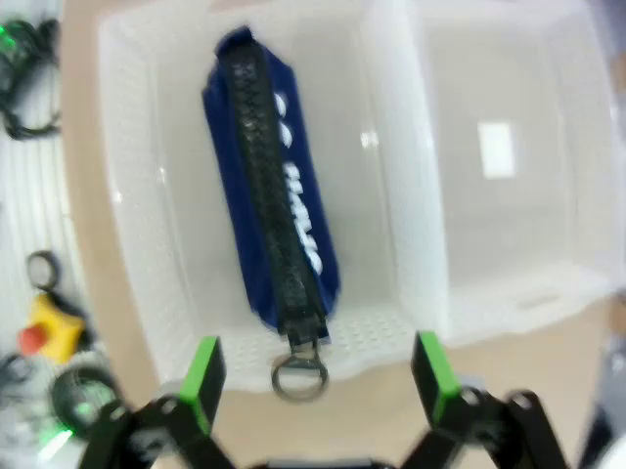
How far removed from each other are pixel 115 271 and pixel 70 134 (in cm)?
14.1

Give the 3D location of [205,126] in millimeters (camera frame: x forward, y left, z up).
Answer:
(281, 91, 98)

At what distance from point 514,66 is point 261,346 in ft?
1.176

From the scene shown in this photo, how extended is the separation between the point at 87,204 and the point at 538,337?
1.613 ft

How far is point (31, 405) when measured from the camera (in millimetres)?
435

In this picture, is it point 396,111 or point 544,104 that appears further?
point 544,104

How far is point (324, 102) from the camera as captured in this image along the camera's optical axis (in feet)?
0.931

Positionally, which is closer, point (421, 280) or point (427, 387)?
point (427, 387)

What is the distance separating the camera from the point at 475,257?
315mm

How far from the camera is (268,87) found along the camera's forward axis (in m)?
0.196

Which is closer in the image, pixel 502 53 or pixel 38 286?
pixel 502 53

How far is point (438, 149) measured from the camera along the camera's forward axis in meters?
0.296

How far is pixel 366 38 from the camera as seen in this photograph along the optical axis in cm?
26.5

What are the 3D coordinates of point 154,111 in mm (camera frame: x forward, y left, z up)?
(272, 137, 112)

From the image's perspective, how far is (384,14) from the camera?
0.222m

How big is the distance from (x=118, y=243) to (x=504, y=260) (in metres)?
0.369

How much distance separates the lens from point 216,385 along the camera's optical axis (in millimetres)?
126

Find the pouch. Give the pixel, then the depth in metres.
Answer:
(274,235), 0.210 metres
